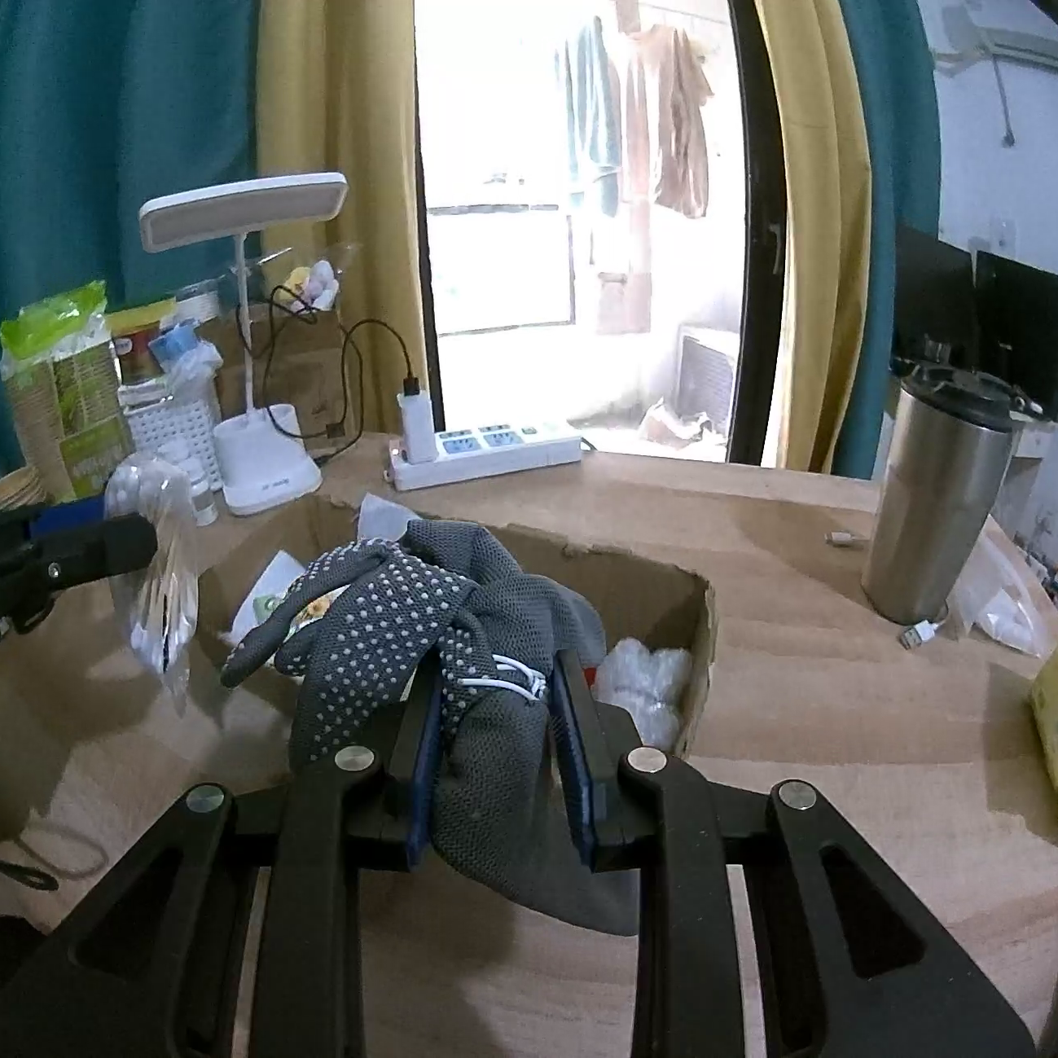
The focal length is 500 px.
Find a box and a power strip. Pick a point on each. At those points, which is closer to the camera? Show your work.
Box: pixel (647, 600), depth ≈ 24.7 cm
Power strip: pixel (493, 449), depth ≈ 47.7 cm
Compare the depths: 24.7 < 47.7
Closer to the camera: box
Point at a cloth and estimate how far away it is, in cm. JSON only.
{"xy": [596, 169], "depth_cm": 121.7}
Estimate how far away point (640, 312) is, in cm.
227.7
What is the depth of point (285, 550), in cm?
31.2
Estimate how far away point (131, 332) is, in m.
0.385
